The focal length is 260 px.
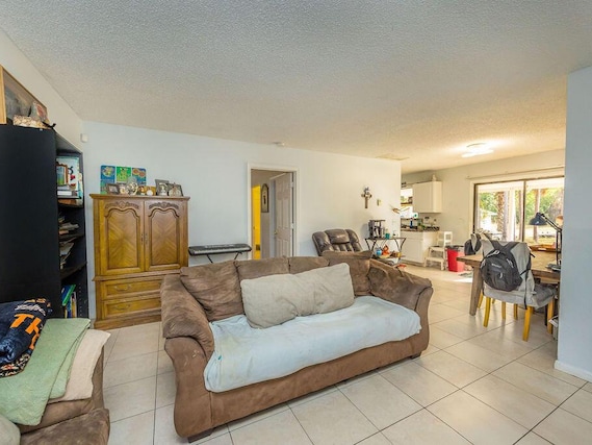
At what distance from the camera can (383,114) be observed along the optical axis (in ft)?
9.78

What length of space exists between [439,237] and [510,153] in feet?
7.41

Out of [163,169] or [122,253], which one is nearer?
[122,253]

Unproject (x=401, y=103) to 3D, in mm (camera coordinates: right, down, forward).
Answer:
(1073, -1219, 2709)

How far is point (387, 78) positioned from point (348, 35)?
68 cm

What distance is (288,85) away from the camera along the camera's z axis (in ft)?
7.55

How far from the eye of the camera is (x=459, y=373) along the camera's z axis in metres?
2.14

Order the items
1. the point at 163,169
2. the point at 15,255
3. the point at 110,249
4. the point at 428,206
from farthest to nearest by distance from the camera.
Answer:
the point at 428,206 → the point at 163,169 → the point at 110,249 → the point at 15,255

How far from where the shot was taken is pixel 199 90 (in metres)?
2.35

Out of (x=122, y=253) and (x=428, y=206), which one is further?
(x=428, y=206)

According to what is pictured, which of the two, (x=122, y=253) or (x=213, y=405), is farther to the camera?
(x=122, y=253)

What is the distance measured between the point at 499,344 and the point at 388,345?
138 cm

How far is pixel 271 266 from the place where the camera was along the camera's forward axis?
2.40m

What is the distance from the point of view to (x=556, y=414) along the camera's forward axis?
172 cm

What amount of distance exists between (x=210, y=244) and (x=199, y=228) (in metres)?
0.28

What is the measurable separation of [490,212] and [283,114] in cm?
530

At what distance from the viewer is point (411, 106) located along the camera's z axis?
2784 millimetres

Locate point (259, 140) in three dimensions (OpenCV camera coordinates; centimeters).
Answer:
(-56, -124, 395)

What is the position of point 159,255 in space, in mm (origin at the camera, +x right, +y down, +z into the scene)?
(-1615, 392, 3058)

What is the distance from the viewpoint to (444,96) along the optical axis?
254 cm

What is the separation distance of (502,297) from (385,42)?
281cm

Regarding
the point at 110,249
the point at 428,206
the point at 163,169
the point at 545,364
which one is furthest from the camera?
the point at 428,206

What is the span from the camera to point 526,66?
204cm
